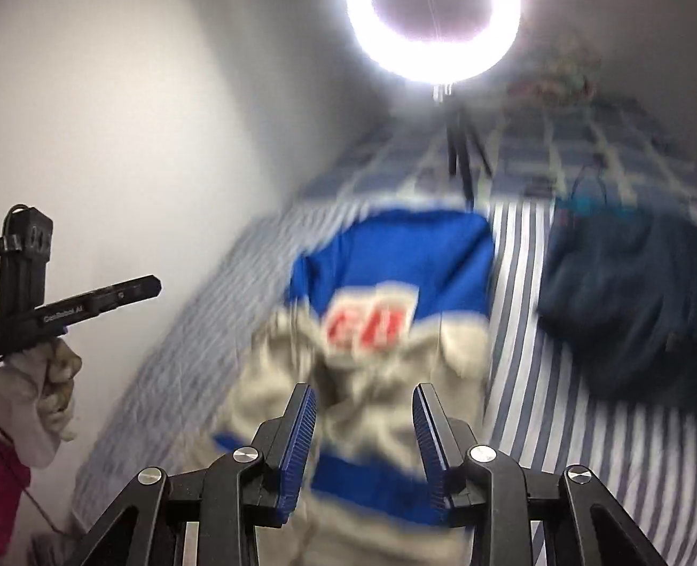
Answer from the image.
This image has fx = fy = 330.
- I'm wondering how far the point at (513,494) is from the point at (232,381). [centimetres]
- Around 39.5 centimetres.
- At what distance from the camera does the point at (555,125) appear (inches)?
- Around 28.3 inches.
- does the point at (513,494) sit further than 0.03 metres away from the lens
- Yes.
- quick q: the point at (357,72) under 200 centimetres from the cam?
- Yes.
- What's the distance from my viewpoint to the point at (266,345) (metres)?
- Around 0.380 metres.
